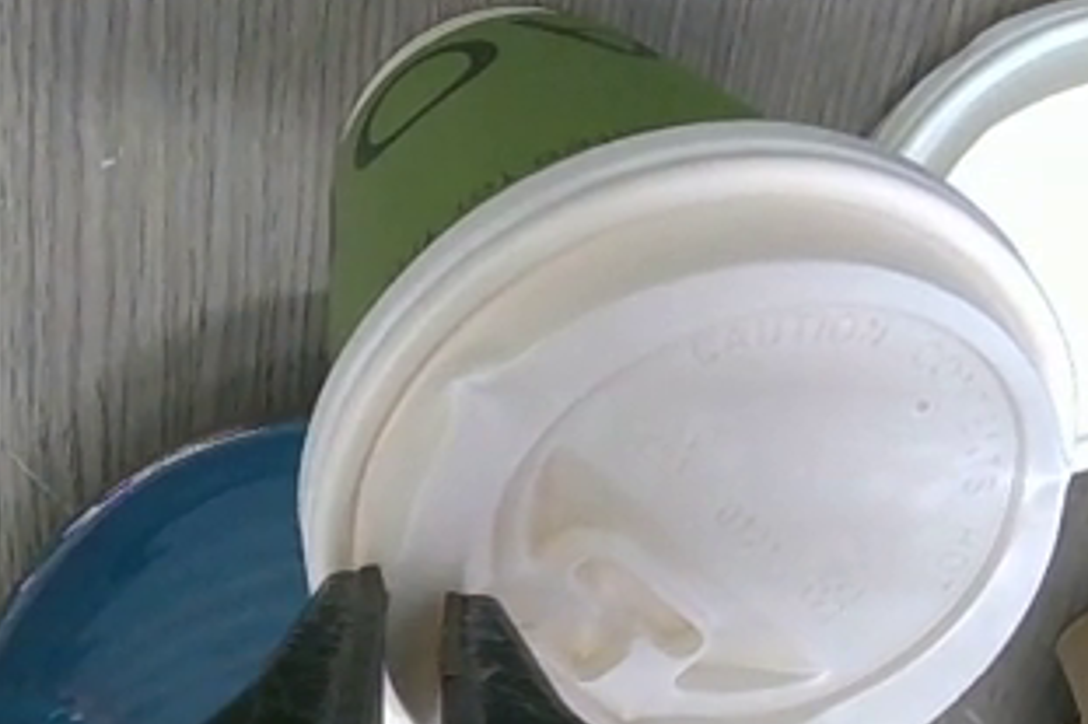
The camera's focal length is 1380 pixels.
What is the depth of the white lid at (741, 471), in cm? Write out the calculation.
Real size: about 8.4 cm
Endpoints: (335, 381), (1052, 541)
Size in pixels = sqrt((1052 - 335)^2 + (541 - 381)^2) = 735 px
Distance = focal length * real size / size in pixels = 1380 * 8.4 / 735 = 15.8 cm
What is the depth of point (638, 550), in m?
0.150
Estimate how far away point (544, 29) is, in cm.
21.0
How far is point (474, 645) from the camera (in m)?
0.118
